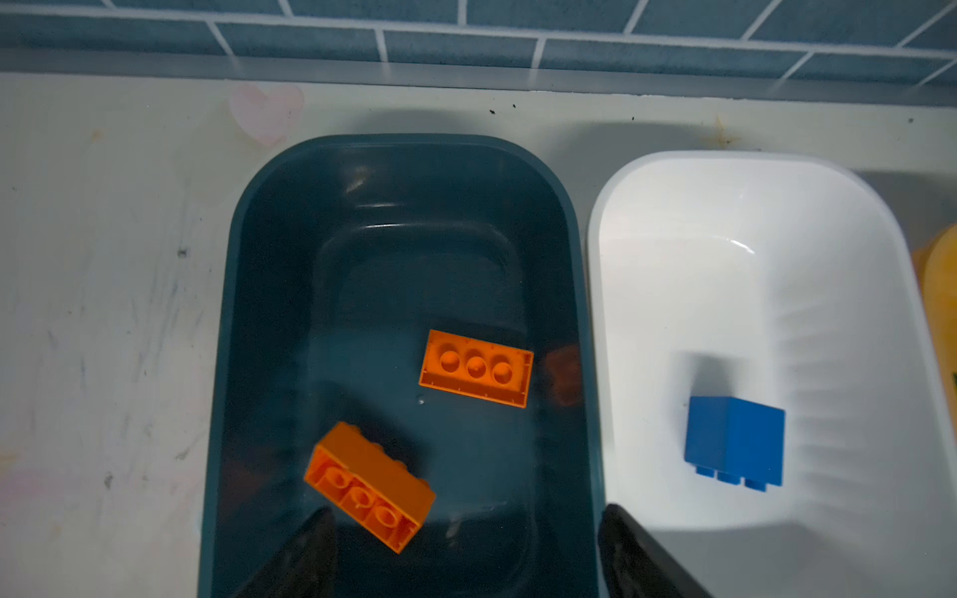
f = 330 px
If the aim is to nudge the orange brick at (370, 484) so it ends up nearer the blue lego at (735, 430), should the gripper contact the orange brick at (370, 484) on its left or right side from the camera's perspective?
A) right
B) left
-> B)
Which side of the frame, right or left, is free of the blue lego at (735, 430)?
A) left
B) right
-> A)
